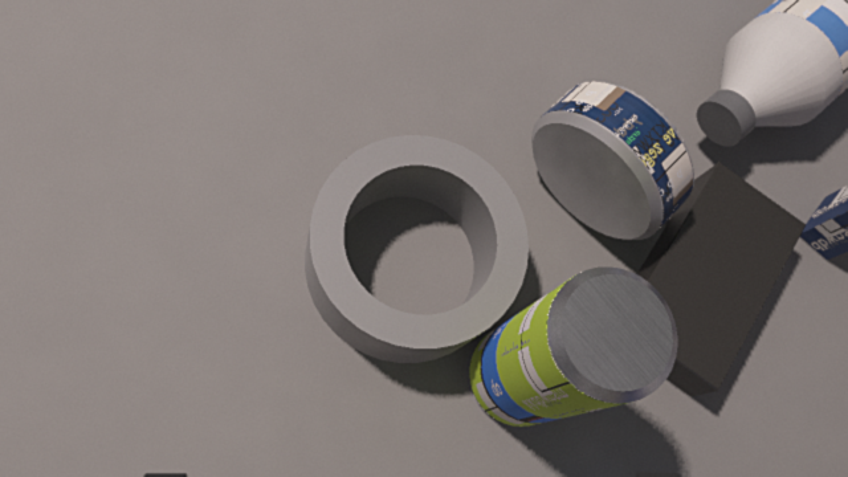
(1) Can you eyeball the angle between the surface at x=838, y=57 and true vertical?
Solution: 64 deg
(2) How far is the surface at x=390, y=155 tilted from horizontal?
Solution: 0 deg
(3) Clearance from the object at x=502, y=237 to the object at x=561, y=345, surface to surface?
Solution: 0.4 cm
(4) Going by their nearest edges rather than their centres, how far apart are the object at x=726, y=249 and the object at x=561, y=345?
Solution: 2.9 cm
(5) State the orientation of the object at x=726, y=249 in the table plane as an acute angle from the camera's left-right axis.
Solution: 56 deg
